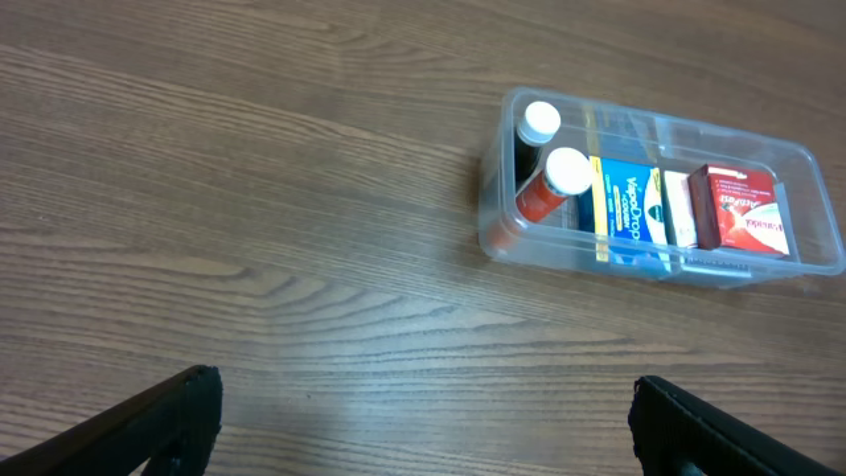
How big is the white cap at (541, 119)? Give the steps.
Physical size ≈ 3.6 cm
Edge pixels: (530, 145), (549, 103)
Apparent size = √((549 - 530)² + (145 - 103)²) = 46 px
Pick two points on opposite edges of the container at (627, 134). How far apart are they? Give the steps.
Physical size ≈ 15.0 cm
Edge pixels: (655, 279), (675, 117)
Apparent size = √((675 - 655)² + (279 - 117)²) = 163 px
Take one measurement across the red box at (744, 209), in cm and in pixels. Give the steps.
Physical size ≈ 7.7 cm
Edge pixels: (695, 218), (777, 204)
Apparent size = √((777 - 695)² + (218 - 204)²) = 83 px
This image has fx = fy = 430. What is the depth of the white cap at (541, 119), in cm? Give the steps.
Distance = focal length · physical size / apparent size = 430 · 3.6 / 46 = 33.7 cm
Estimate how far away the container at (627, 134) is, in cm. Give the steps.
Distance = focal length · physical size / apparent size = 430 · 15.0 / 163 = 39.6 cm
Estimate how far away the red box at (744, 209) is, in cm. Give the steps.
Distance = focal length · physical size / apparent size = 430 · 7.7 / 83 = 39.9 cm
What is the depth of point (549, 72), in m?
0.51
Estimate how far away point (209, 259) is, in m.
0.35
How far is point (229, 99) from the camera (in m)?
0.41
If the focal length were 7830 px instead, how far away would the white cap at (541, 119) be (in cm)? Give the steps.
Distance = focal length · physical size / apparent size = 7830 · 3.6 / 46 = 612.8 cm
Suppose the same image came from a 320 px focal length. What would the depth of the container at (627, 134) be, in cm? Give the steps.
Distance = focal length · physical size / apparent size = 320 · 15.0 / 163 = 29.4 cm
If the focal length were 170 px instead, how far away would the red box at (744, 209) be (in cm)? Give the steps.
Distance = focal length · physical size / apparent size = 170 · 7.7 / 83 = 15.8 cm
